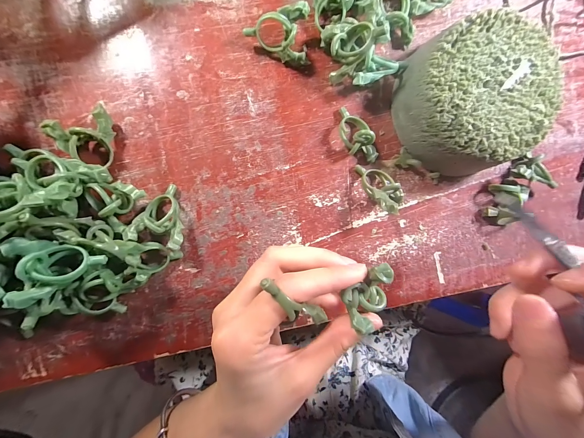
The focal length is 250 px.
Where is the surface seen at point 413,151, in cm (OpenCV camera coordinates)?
(9.9, -5.5, 20.6)

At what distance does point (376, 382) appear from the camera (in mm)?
352

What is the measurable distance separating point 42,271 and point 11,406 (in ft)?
4.135

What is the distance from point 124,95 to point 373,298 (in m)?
0.213

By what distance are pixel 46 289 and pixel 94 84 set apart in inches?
5.38

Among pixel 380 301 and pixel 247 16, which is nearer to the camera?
pixel 380 301

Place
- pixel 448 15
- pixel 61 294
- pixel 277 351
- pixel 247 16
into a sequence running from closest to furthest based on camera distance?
pixel 277 351 → pixel 61 294 → pixel 247 16 → pixel 448 15

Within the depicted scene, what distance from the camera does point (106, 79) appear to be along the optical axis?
0.178 meters

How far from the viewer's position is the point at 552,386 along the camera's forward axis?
12.5 centimetres

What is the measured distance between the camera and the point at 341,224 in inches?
8.20

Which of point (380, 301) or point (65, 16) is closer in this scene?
point (380, 301)

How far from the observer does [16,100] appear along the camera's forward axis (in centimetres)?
17.1

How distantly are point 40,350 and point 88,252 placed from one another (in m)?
0.098

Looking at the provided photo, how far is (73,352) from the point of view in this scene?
18.5 cm

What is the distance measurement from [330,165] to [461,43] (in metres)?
0.115

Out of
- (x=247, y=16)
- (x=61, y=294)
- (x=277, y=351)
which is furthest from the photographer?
(x=247, y=16)

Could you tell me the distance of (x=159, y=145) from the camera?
18.5 cm

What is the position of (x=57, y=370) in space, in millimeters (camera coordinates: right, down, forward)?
(-170, 109, 184)

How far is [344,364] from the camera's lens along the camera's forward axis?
0.338m

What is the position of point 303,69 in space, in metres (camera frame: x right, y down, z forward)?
(0.009, -0.115, 0.196)

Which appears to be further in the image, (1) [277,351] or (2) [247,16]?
(2) [247,16]

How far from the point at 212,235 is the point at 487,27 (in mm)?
240

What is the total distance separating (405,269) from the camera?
0.716 feet
